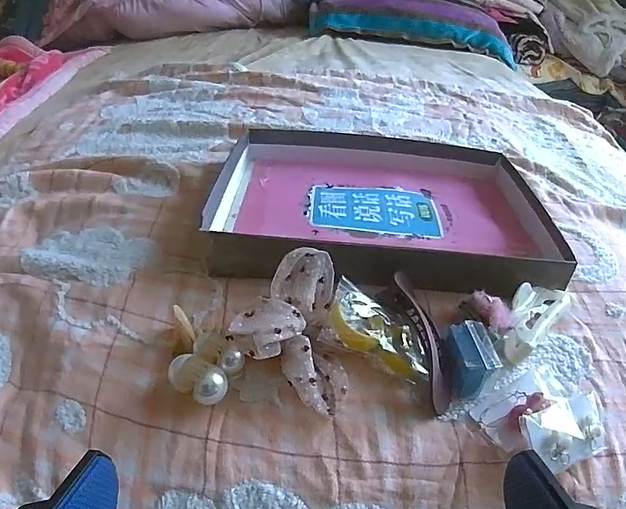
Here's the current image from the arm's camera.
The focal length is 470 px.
Operator: What's the camera depth reading for pixel column 345, row 45 (metres)?
Robot: Approximately 1.178 m.
Operator: Estimate the camera's range to the yellow packet at column 373, row 329. Give it in metres.
Robot: Approximately 0.299 m.
Operator: Of the small blue box at column 473, row 357 and pixel column 123, row 190, which one is farther from the camera?
Robot: Pixel column 123, row 190.
Operator: Of the dark curved hair clip at column 427, row 338 and the shallow box at column 387, row 206, which sits deeper in the scene?
Robot: The shallow box.
Operator: i need the depth for the spotted fabric bow at column 291, row 323
Give it in metres.
Robot: Approximately 0.276 m.
Operator: Is it the case that pixel column 44, row 265 is closer to the camera than pixel column 258, row 457?
Robot: No.
Operator: how far past pixel column 281, row 481 is pixel column 85, row 59, depth-wise
Give it in metres.
Robot: Approximately 0.829 m.
Operator: How far is the peach quilt at column 308, row 438 from me, looking through this camera (metres)?
Robot: Approximately 0.261 m.
